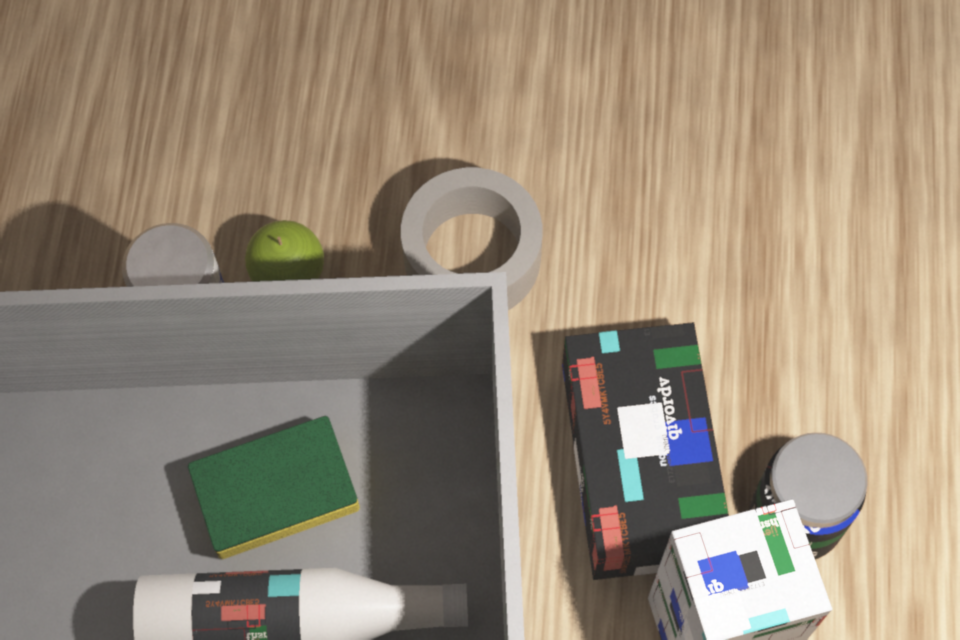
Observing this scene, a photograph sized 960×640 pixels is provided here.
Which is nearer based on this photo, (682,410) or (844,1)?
(682,410)

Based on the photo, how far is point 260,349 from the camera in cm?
123.0

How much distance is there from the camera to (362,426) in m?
1.279

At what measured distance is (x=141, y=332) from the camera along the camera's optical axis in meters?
1.192

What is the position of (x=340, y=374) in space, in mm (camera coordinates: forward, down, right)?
(1284, 42, -106)

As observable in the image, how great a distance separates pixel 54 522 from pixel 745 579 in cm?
52.3

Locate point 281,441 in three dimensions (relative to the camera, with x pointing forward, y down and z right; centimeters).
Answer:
(124.6, 9.0, -14.7)

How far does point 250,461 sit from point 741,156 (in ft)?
1.535

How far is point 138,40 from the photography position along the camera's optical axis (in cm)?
141.6

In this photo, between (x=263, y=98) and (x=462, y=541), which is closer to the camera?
(x=462, y=541)

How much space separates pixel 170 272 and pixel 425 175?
0.256 meters

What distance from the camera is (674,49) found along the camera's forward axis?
1.408 meters

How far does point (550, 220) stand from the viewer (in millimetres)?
1348

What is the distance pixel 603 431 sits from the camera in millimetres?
1213

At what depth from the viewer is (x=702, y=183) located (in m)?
1.360

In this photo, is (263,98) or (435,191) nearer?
(435,191)

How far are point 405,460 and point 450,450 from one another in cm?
3.5

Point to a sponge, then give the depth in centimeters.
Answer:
(273, 487), 123.2 centimeters
